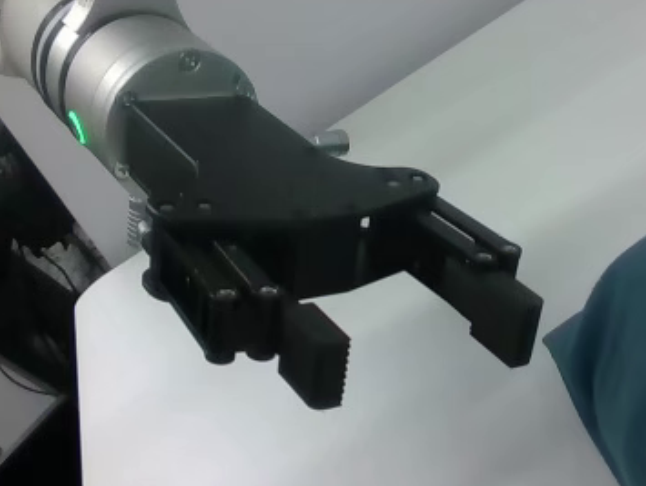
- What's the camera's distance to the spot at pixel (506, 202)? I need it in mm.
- That's 563 millimeters.
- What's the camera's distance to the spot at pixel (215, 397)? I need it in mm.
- That's 568 millimeters.
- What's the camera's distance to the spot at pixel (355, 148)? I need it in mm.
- That's 753 millimeters.
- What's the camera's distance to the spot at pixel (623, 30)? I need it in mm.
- That's 668 millimeters.
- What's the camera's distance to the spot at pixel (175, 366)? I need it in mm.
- That's 627 millimeters.
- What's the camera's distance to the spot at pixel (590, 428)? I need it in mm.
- That's 385 millimeters.
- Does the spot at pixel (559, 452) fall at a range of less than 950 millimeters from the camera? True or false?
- True.
